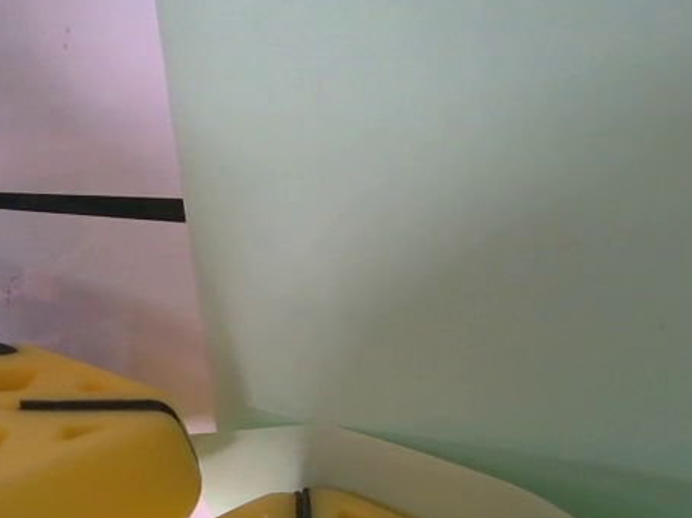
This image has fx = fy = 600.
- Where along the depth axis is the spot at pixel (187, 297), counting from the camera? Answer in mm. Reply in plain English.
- 102mm, roughly.
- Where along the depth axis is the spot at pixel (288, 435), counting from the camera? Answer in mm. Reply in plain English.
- 93mm, roughly.
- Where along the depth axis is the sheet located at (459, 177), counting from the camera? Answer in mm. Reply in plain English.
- 70mm, roughly.
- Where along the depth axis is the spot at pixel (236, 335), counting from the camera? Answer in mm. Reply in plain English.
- 96mm, roughly.
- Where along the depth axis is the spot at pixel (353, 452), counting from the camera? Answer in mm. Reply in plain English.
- 86mm, roughly.
